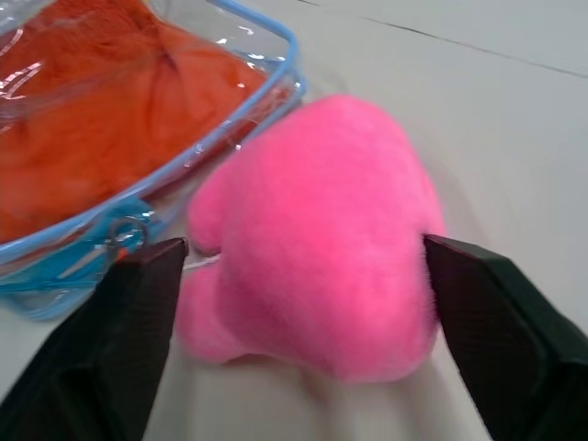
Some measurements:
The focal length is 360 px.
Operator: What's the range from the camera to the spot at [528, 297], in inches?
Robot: 2.5 in
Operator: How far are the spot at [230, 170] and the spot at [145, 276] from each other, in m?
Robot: 0.051 m
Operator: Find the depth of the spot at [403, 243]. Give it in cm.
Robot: 9.0 cm
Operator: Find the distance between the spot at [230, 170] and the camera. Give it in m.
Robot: 0.114 m
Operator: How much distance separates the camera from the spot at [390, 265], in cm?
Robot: 8.4 cm
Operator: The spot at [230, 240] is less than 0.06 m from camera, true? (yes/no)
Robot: No
